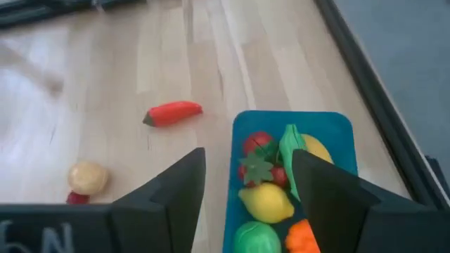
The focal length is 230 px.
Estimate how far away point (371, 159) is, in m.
0.286
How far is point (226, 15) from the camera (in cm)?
43.1
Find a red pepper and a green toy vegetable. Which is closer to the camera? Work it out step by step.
Red pepper: pixel (163, 115), depth ~ 32.8 cm
Green toy vegetable: pixel (256, 239), depth ~ 22.7 cm
Compare the depths: 22.7 < 32.8
Closer: green toy vegetable
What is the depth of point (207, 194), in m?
0.298
